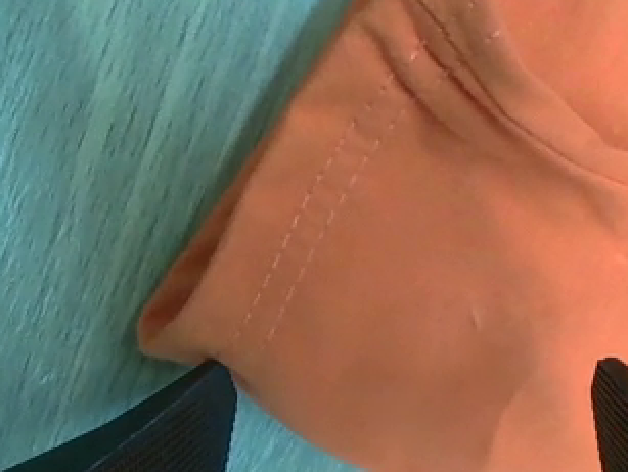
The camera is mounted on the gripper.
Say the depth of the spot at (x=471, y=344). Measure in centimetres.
16.9 centimetres
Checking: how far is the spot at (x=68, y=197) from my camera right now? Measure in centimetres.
14.5 centimetres
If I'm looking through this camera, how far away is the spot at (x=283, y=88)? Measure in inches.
5.8 inches
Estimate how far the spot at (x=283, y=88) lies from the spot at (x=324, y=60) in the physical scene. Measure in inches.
0.4 inches
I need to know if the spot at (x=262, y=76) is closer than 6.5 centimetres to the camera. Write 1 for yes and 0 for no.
0
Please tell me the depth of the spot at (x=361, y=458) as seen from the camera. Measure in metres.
0.170 metres
